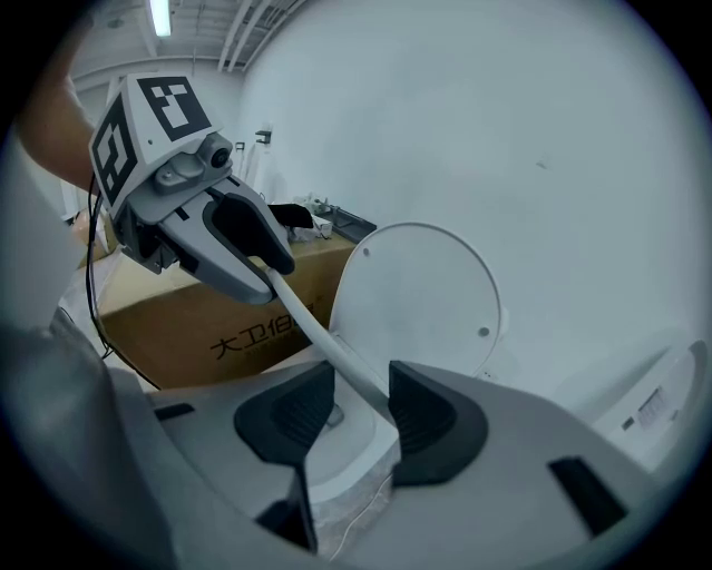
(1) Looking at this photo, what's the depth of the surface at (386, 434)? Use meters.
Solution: The depth is 0.365 m.
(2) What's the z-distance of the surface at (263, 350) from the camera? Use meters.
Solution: Roughly 0.523 m from the viewpoint.
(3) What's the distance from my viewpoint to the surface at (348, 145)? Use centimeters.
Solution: That's 59.5 cm.
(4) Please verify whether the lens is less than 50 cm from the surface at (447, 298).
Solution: yes
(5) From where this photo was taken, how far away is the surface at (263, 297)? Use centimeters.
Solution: It's about 10.7 cm away.
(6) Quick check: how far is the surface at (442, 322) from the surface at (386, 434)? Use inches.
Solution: Approximately 14.0 in.
